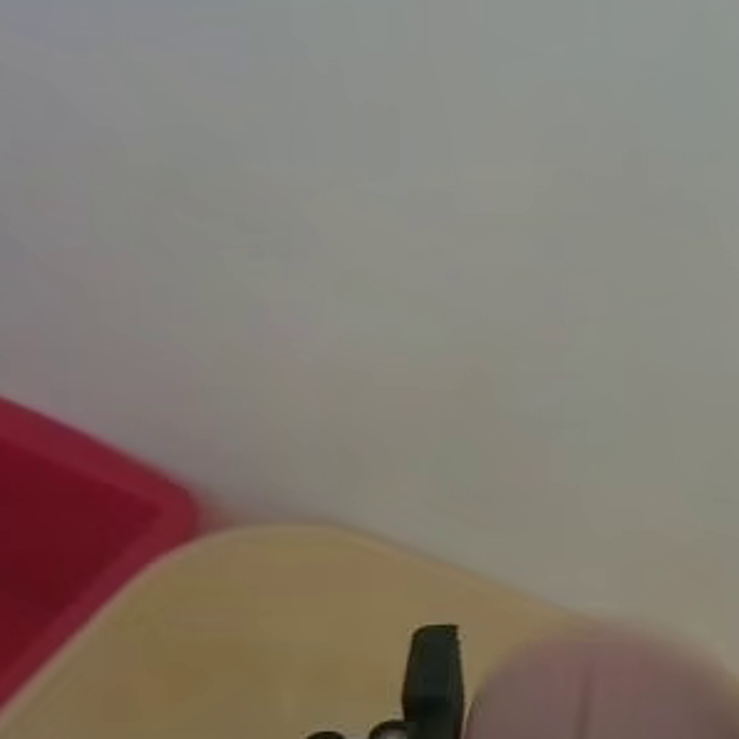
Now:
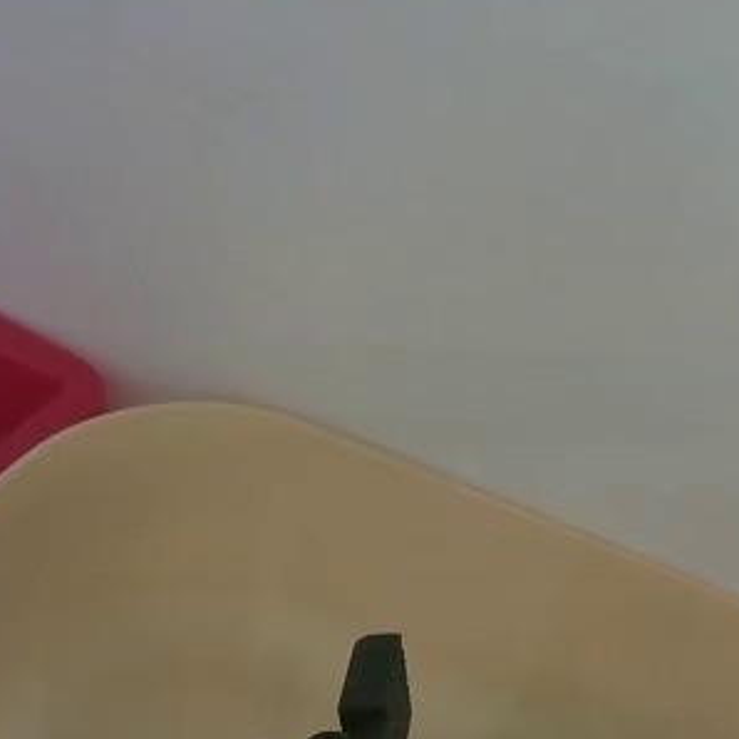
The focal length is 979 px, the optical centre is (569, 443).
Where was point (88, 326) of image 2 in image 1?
[181, 453]
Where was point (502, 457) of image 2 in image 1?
[557, 572]
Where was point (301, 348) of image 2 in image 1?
[374, 474]
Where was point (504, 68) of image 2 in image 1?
[559, 238]
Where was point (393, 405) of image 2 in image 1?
[457, 525]
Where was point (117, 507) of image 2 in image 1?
[210, 622]
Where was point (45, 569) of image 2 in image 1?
[146, 681]
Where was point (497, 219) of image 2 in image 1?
[553, 364]
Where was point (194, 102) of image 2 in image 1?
[284, 265]
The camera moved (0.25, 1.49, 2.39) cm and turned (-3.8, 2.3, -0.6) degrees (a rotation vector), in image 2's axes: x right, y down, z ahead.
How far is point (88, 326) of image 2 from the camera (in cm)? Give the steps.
In image 1: (181, 453)
Lens distortion: small
Without the rotation = (181, 453) rotated by (3.8, -2.3, 0.6) degrees = (134, 383)
Disparity in y = 383 - 326 = 57 px
Pixels from centre = 383 - 443 = -60 px
Depth = (focal length × move down - pixels from centre × move ahead) / disparity = (979 × 1.49 - (-60) × 2.39) / 57 = (1458.71 - (-143.4)) / 57 = 1602.11 / 57 = 28.1 cm
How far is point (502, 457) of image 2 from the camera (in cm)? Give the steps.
In image 1: (557, 572)
Lens distortion: small
Without the rotation = (557, 572) rotated by (3.8, -2.3, 0.6) degrees = (517, 506)
Disparity in y = 506 - 457 = 49 px
Pixels from centre = 506 - 443 = 63 px
Depth = (focal length × move down - pixels from centre × move ahead) / disparity = (979 × 1.49 - 63 × 2.39) / 49 = (1458.71 - 150.57) / 49 = 1308.14 / 49 = 26.7 cm
